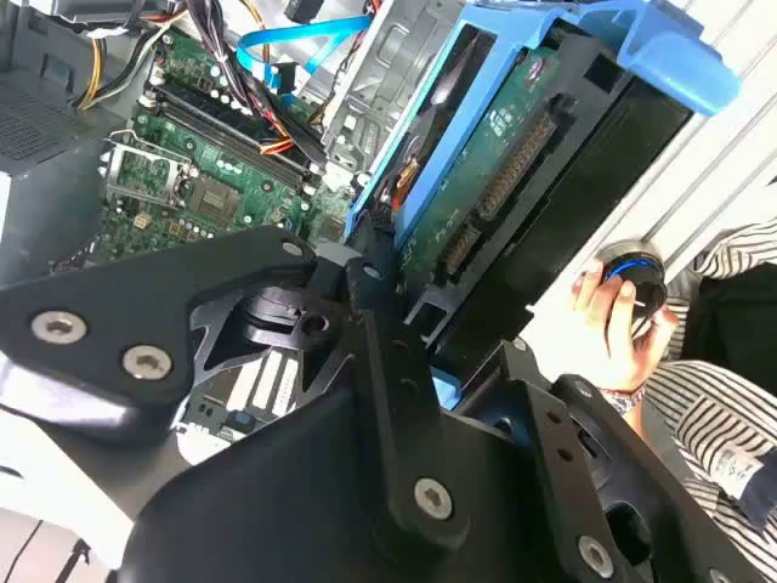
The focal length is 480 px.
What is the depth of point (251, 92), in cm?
35.3
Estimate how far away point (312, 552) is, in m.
0.056
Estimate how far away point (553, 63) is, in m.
0.106
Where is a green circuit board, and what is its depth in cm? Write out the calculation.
Position in the image: (492, 158)
Endpoints: (413, 291), (557, 60)
Size in pixels = √((557 - 413)² + (291 - 60)²) = 272 px
Real size ≈ 6.3 cm
Distance = focal length · real size / size in pixels = 480 · 6.3 / 272 = 11.1 cm
